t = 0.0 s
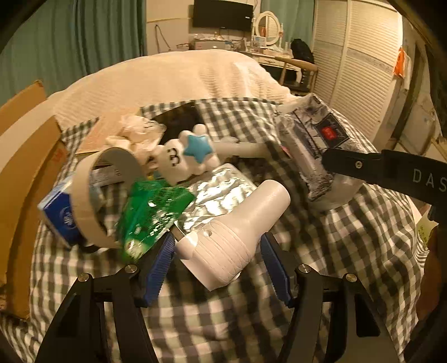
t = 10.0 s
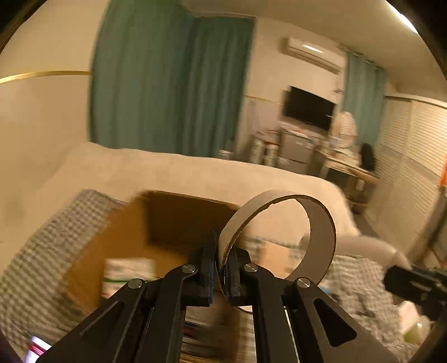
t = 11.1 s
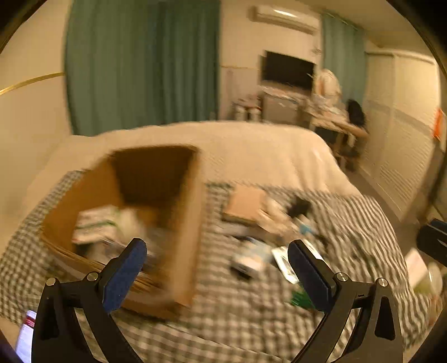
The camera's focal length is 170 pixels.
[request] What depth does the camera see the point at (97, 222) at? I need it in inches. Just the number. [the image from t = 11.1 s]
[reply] 9.1
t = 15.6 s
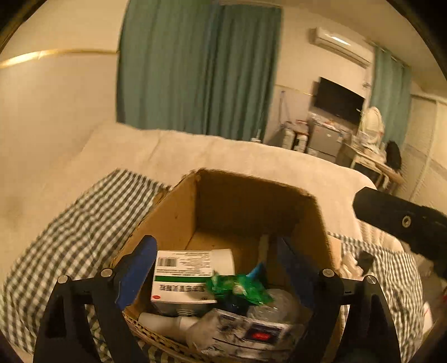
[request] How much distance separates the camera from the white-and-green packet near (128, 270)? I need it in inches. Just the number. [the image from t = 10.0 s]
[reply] 8.8
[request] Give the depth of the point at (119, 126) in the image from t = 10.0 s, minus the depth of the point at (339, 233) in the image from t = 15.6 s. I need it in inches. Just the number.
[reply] 30.1
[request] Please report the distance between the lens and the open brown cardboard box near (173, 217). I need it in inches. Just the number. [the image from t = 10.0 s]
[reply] 14.1
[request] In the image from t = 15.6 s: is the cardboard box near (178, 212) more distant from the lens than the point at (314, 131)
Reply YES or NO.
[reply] NO
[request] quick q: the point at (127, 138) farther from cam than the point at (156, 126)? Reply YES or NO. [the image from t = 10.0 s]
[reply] NO
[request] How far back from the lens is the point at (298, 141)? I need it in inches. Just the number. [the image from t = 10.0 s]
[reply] 70.6
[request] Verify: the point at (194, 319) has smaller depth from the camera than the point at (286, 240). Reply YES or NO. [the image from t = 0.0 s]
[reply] YES
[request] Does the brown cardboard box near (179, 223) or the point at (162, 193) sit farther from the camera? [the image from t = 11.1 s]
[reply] point at (162, 193)
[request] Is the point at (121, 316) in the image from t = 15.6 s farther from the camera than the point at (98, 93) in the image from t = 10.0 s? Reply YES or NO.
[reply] NO
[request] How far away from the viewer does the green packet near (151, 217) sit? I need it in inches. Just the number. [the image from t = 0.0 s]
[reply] 4.4
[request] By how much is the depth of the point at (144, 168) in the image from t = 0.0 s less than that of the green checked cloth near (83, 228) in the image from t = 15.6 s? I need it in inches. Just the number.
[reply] 3.2
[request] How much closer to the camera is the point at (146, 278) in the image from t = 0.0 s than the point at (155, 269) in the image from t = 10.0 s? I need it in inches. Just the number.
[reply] 10.3
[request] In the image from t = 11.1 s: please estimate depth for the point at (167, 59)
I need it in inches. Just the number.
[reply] 69.2
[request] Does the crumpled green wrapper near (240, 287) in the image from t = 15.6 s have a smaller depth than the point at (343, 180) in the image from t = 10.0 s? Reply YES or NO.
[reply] YES
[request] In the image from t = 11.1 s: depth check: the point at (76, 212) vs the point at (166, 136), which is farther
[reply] point at (166, 136)
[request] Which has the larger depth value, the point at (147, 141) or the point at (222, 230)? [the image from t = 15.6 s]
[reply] point at (147, 141)
